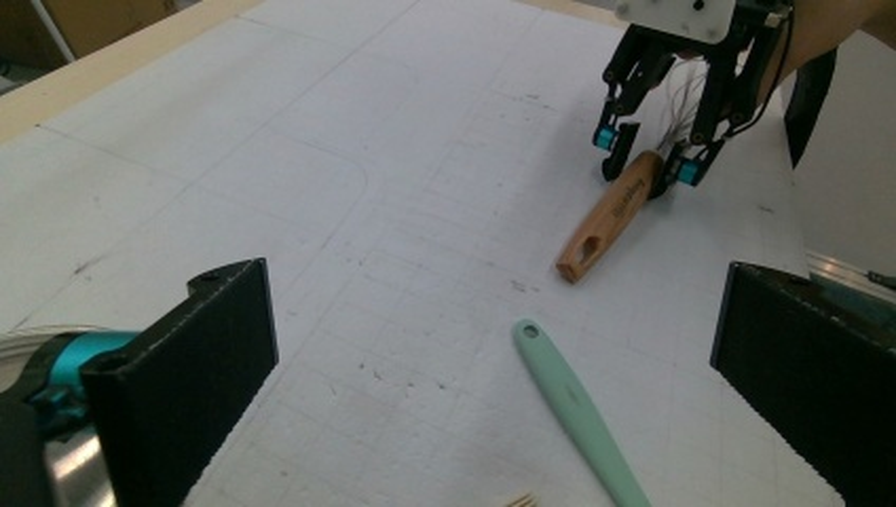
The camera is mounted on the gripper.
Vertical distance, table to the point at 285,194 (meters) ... 0.000
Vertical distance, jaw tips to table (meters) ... 0.116
